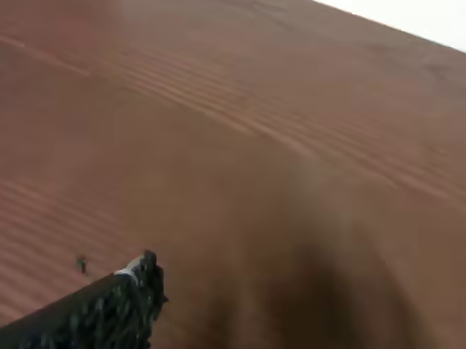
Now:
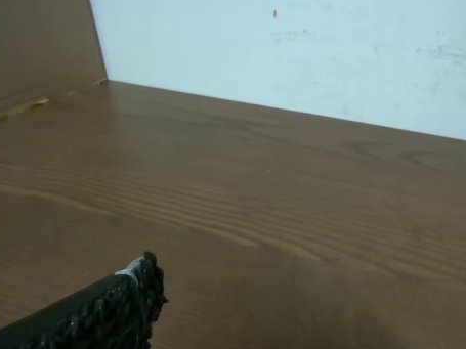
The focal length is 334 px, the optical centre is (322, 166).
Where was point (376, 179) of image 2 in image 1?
[394, 87]
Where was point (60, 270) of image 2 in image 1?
[20, 125]
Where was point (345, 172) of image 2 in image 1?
[361, 73]
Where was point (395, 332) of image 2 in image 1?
[394, 245]
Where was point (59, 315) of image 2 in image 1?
on the gripper
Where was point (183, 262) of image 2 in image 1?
[166, 138]
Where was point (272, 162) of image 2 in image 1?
[280, 49]
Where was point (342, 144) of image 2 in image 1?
[361, 44]
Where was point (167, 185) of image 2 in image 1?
[155, 54]
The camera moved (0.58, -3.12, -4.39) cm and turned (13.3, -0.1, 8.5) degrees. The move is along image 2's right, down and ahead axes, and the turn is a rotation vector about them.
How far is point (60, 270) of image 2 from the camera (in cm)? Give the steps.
Match in image 1: (20, 125)
Lens distortion: small
Corrected for the turn = (20, 125) rotated by (-13.3, 0.1, -8.5) degrees = (20, 248)
Parallax in x = 20 − 60 = -40 px
Pixels from centre = 20 − 322 = -302 px
Depth = (focal length × move right − pixels from centre × move ahead) ÷ parallax = (334 × 0.58 − (-302) × (-4.39)) ÷ (-40) = (193.72 − 1325.78) ÷ (-40) = -1132.06 ÷ (-40) = 28.3 cm
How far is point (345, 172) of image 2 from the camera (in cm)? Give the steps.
Match in image 1: (361, 73)
Lens distortion: small
Corrected for the turn = (361, 73) rotated by (-13.3, 0.1, -8.5) degrees = (352, 148)
Parallax in y = 148 − 172 = -24 px
Pixels from centre = 148 − 166 = -18 px
Depth = (focal length × move down − pixels from centre × move ahead) ÷ parallax = (334 × (-3.12) − (-18) × (-4.39)) ÷ (-24) = (-1042.08 − 79.02) ÷ (-24) = -1121.1 ÷ (-24) = 46.7 cm
